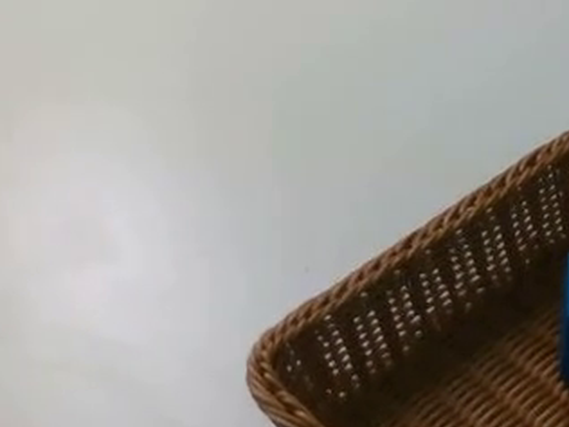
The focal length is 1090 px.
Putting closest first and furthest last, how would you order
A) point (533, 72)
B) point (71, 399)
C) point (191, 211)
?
point (71, 399), point (191, 211), point (533, 72)

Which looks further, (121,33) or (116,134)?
(121,33)

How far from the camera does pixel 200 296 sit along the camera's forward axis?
26.83 inches

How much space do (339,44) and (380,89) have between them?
0.227 feet

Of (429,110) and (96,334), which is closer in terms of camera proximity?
(96,334)

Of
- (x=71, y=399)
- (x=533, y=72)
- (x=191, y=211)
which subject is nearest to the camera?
(x=71, y=399)

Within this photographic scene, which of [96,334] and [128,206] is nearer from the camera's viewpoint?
[96,334]

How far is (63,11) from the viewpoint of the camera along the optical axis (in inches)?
36.88

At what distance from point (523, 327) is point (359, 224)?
0.456 ft

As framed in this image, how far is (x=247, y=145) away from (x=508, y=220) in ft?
0.725

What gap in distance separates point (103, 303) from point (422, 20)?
0.372 meters

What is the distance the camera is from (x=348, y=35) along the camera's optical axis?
0.885 metres

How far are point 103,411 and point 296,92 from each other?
31.3cm

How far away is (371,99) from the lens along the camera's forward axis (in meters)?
0.819

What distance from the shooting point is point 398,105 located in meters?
0.811

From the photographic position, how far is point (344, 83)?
836 mm

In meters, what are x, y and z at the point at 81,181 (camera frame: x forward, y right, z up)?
(0.772, -0.138, 0.022)

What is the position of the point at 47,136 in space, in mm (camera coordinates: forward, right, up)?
(813, -168, 55)

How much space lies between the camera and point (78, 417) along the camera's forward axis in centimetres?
61.9

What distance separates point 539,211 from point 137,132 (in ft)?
1.001

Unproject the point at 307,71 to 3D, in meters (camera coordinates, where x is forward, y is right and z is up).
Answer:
(0.852, 0.018, 0.109)

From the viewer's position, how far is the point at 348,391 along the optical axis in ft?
1.951

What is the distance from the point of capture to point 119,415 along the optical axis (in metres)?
0.616
